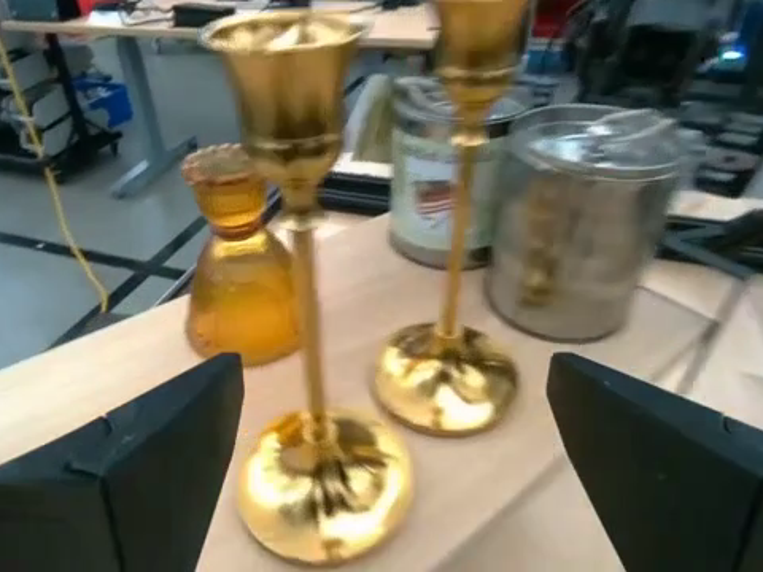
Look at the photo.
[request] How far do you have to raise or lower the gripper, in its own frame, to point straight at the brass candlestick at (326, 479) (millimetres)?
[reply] 70 millimetres down.
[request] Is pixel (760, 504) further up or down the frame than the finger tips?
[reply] Down.
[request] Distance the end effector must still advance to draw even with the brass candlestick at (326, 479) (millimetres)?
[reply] Roughly 53 millimetres.
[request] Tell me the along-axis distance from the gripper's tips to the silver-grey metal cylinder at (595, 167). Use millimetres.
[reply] Roughly 117 millimetres.
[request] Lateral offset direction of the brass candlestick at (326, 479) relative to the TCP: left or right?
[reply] Left.
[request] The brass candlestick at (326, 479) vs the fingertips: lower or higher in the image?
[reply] Lower.
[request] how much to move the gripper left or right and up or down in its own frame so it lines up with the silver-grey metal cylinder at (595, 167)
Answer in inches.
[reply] 3.5 inches right; 1.2 inches up.
